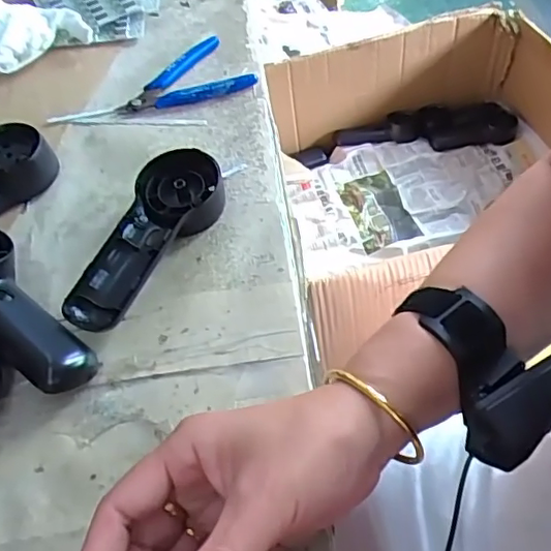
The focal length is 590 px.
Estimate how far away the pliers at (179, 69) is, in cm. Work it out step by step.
Edge pixels: (127, 112), (246, 73)
Real size across the view ≈ 11.3 cm
Apparent size = √((246 - 127)² + (112 - 73)²) = 125 px
Distance = focal length · real size / apparent size = 590 · 11.3 / 125 = 53.3 cm
